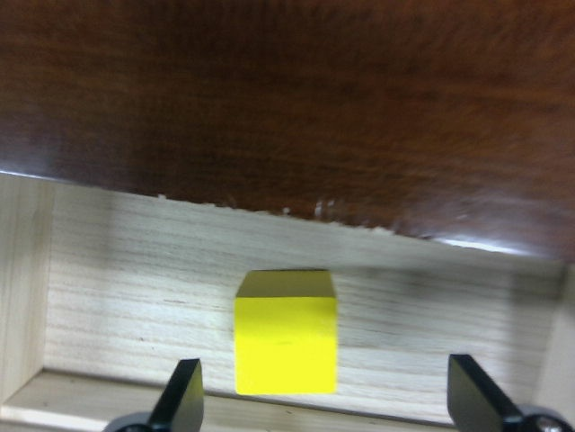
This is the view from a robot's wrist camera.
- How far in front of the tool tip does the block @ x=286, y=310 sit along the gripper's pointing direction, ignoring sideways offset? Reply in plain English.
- Only counting the approach direction, the block @ x=286, y=310 is forward of the fingertip plane by 41 mm.
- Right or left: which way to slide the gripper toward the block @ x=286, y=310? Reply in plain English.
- The lateral correction needed for the block @ x=286, y=310 is to the left.
